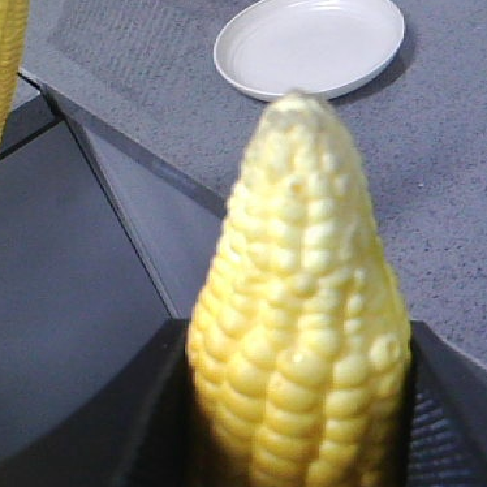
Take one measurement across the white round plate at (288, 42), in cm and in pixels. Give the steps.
Real span ≈ 20.6 cm
Opposite edges: (215, 44), (401, 40)
Span in the image = √((401 - 215)² + (44 - 40)²) = 186 px
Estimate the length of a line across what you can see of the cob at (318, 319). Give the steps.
Real span ≈ 3.4 cm
Opposite edges: (193, 315), (408, 323)
Span in the image = √((408 - 193)² + (323 - 315)²) = 215 px
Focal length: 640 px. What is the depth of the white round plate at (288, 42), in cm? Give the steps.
Distance = focal length × real span / span in the image = 640 × 20.6 / 186 = 70.9 cm
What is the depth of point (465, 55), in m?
0.662
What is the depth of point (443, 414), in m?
0.086
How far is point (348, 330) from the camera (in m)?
0.090
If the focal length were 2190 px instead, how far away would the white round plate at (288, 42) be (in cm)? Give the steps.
Distance = focal length × real span / span in the image = 2190 × 20.6 / 186 = 242.5 cm
